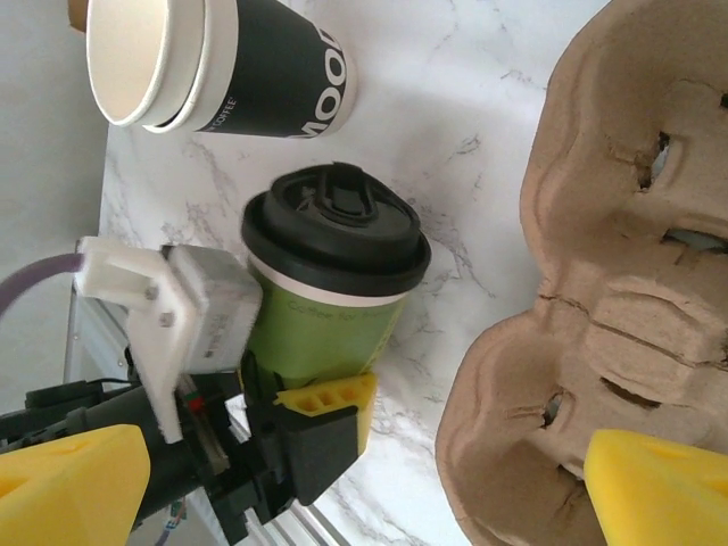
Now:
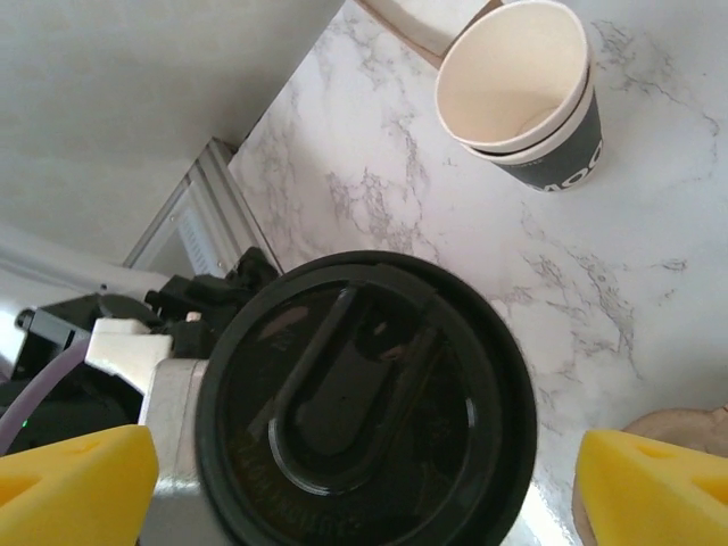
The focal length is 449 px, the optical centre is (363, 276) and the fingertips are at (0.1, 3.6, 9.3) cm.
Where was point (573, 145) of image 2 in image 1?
[263, 66]
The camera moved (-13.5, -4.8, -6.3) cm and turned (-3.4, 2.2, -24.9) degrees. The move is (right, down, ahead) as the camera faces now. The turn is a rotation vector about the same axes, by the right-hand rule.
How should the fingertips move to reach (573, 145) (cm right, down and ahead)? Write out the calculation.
Match in image 1: (263, 66)
Lens distortion: small
Corrected for the turn = (263, 66) rotated by (3.4, -2.2, 24.9) degrees = (349, 5)
Parallax in x = 349 - 573 = -224 px
Pixels from centre = 349 - 363 = -14 px
Depth = (focal length * move right - pixels from centre * move ahead) / parallax = (449 * (-13.5) - (-14) * (-6.3)) / (-224) = (-6061.5 - 88.2) / (-224) = -6149.7 / (-224) = 27.5 cm
Right of the camera ~ 13.0 cm
Down from the camera ~ -8.1 cm
Offset = (right, down, depth) - fingertips = (13.0, -8.1, 27.5) - (0.1, 3.6, 9.3) = (12.9, -11.7, 18.2) cm
Between the fingers? no
